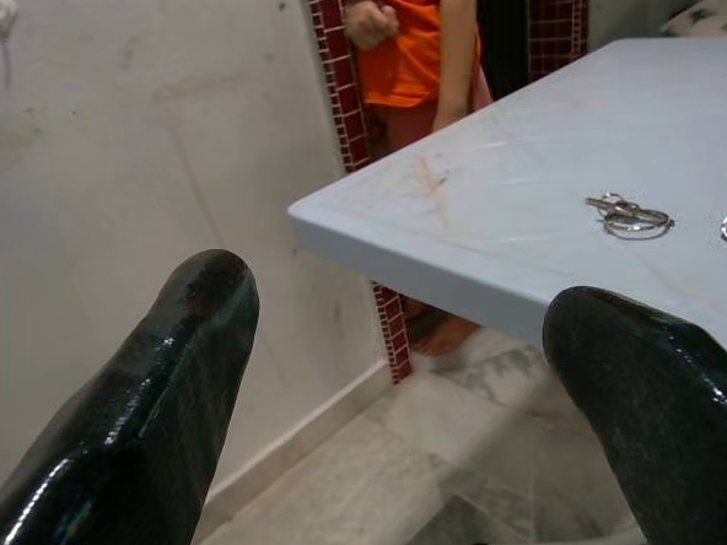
Depth reading at the point at [187, 374]? Report lengths in cm. Just the number.
6.9

Which is closer to where the photo was taken from, the point at [463, 65] or the point at [440, 189]?
point at [440, 189]

Work out how far the point at [372, 329] is from the camera's viewpoint. Report lengths in cm. Just the number.
119.1

i need the depth for the point at [280, 462]
Report lengths in cm. Just the number.
110.9

Depth-wise, the point at [442, 270] or the point at [310, 1]: which comes first?
point at [442, 270]

